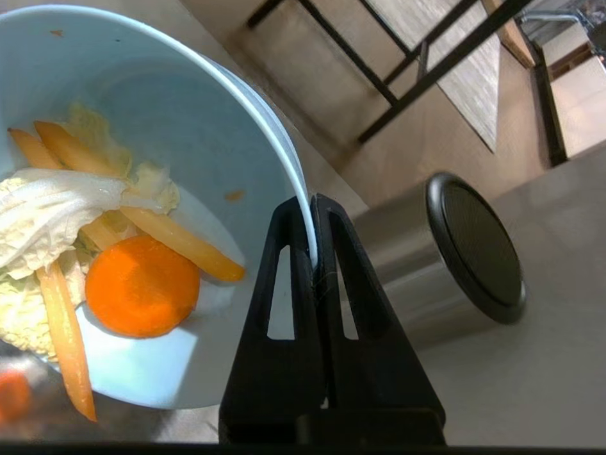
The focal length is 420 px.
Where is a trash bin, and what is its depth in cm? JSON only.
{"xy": [437, 242], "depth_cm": 45.6}
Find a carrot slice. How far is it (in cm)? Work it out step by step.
Location: (143, 279)
Opposite edges: (94, 261), (186, 316)
Size in the image = √((186 - 94)² + (316 - 261)²) = 107 px
Actual size ≈ 4.2 cm
Distance from the camera = focal length · actual size / size in the image = 420 · 4.2 / 107 = 16.5 cm
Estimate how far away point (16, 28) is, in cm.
10.6
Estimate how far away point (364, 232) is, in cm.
57.2
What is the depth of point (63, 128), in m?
0.150
